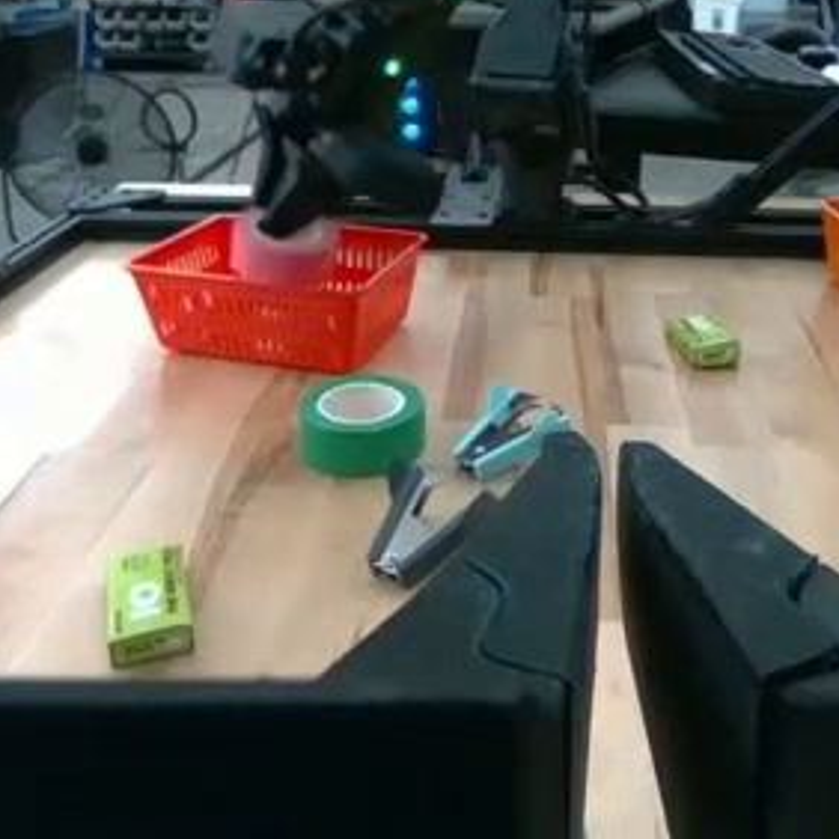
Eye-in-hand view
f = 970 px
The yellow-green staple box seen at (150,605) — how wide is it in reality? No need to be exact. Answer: about 3 cm
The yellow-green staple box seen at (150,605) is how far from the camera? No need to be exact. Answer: about 34 cm
